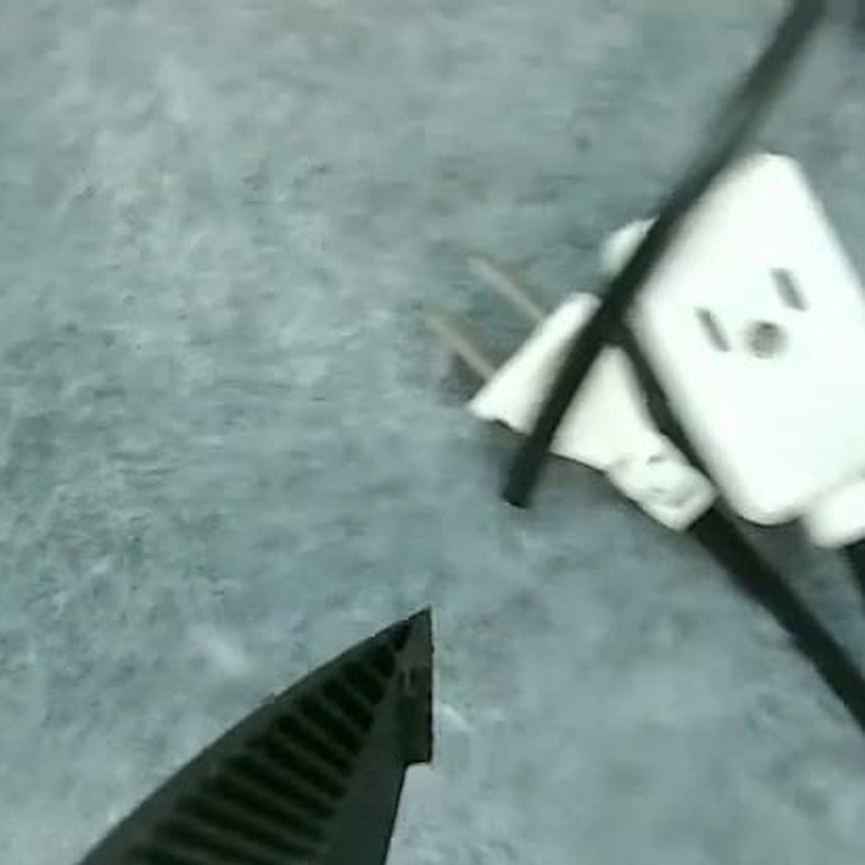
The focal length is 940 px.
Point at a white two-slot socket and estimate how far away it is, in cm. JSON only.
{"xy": [757, 323], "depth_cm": 13.7}
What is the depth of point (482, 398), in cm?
15.0
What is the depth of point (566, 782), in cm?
15.8
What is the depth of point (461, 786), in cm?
15.9
